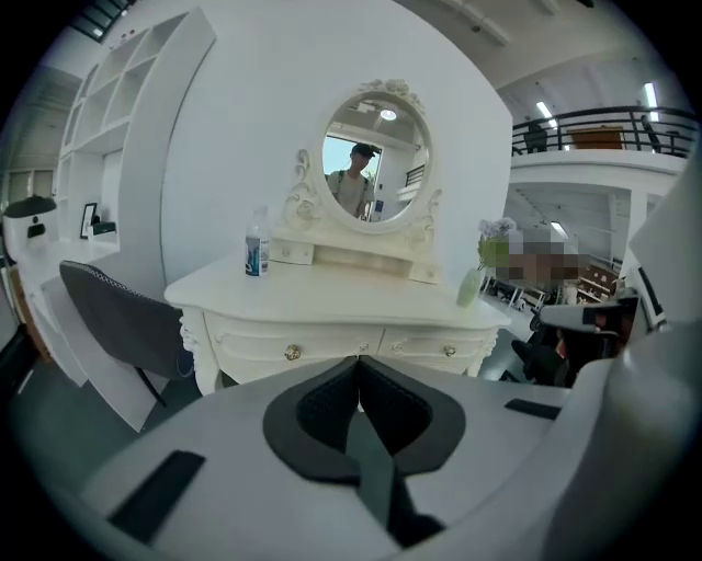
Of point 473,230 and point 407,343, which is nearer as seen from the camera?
point 407,343

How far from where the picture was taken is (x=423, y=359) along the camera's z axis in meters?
0.407

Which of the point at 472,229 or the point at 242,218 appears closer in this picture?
the point at 242,218

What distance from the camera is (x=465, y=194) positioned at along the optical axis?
2.199 ft

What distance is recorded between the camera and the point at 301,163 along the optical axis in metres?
0.518

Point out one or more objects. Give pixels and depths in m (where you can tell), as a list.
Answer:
- grey chair [115, 323]
- table [330, 301]: 0.350 m

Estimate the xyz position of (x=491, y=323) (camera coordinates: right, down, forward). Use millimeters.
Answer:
(411, 135, 396)

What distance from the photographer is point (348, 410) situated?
0.090 m

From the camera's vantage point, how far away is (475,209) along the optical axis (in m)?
0.711

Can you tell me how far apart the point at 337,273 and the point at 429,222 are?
47.5cm

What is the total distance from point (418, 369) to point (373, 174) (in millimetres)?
697

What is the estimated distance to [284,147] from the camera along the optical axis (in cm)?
49.2

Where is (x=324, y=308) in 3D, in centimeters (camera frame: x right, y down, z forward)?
(-5.6, 6.0, 32.2)

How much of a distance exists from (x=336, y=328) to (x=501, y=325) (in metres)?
0.534

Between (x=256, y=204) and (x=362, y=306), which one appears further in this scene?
(x=256, y=204)

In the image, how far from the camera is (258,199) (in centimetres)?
54.5

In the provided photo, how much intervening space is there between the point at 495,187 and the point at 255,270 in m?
1.202

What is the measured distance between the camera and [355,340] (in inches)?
13.75
